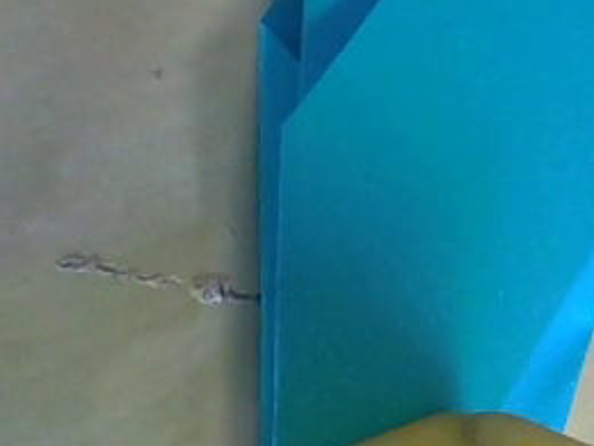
The camera depth at the point at <94, 90> is 7 centimeters.
Relative to the camera, the paper plane at pixel <480, 35> sits at a depth of 8 centimeters.
The distance between the lens and the point at <42, 289> is 7 centimeters.
In camera coordinates, the point at <519, 291> has a depth of 9 centimeters.
As far as I can tell, the point at <131, 85> is 7 centimeters from the camera.
The depth of the point at <140, 211> is 7 centimeters.
In the real scene, the point at <94, 90> and the paper plane at pixel <480, 35> are separated by 3 centimeters, point to point.
